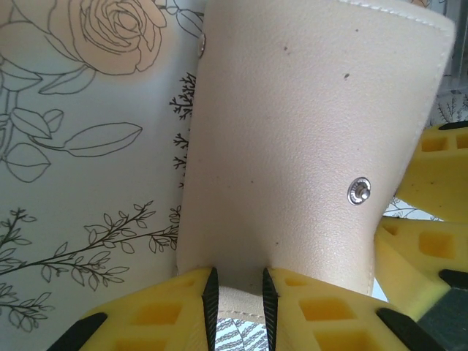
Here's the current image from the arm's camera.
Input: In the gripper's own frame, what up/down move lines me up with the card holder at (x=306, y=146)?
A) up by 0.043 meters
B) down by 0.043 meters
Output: A
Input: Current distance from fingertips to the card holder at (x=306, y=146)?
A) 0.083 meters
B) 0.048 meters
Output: B
